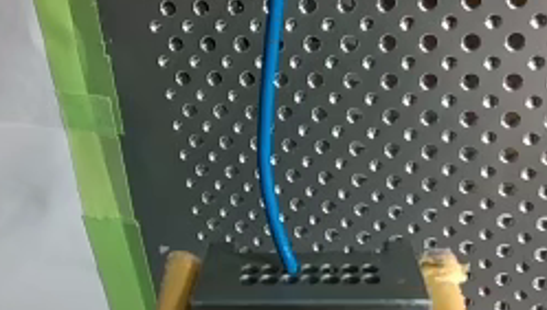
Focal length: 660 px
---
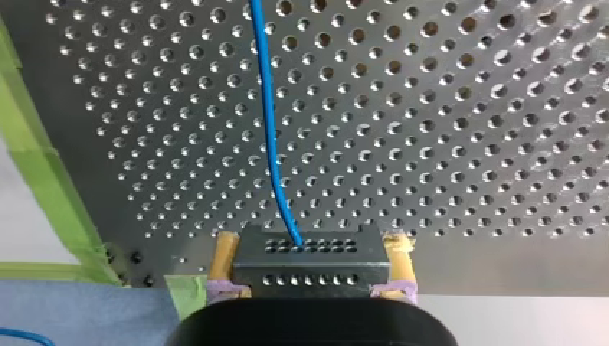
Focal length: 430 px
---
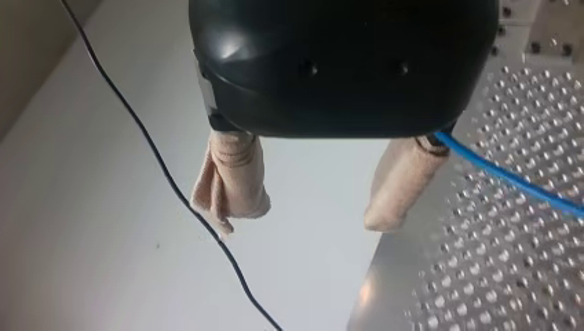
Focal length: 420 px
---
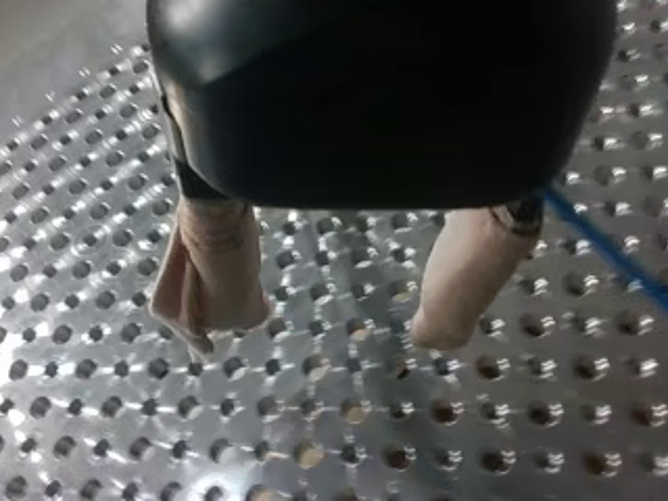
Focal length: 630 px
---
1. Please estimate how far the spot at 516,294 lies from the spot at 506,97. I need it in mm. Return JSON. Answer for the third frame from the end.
{"answer_mm": 171}
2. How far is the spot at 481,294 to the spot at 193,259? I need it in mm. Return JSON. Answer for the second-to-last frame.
{"answer_mm": 1099}
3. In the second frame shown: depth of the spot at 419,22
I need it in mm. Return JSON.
{"answer_mm": 243}
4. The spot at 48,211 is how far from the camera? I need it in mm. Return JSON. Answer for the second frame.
{"answer_mm": 373}
